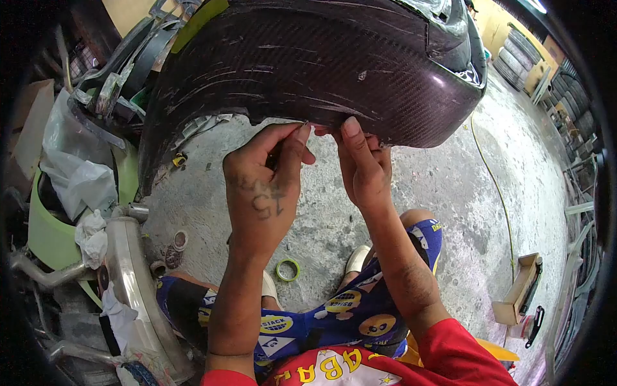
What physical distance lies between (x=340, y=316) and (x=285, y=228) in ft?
0.98

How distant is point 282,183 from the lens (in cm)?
16.8

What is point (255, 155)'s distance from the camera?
0.510 feet

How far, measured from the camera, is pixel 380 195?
0.719 feet

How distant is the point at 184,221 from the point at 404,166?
46.20 inches

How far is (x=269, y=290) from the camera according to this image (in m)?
0.69

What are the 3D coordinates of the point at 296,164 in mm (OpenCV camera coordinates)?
(-11, -26, 179)

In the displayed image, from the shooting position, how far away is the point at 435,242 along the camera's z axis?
1.047 ft

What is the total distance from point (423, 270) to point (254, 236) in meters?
0.26

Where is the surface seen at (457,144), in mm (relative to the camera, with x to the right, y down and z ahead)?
(962, -321, 989)

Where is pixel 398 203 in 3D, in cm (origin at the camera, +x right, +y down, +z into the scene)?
(41.8, 4.8, 85.9)

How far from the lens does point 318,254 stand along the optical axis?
2.588 feet

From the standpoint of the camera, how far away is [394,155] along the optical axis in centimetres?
94.8

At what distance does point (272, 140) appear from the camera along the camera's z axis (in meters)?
0.17

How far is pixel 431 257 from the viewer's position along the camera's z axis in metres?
0.32

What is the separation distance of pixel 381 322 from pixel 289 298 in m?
0.49
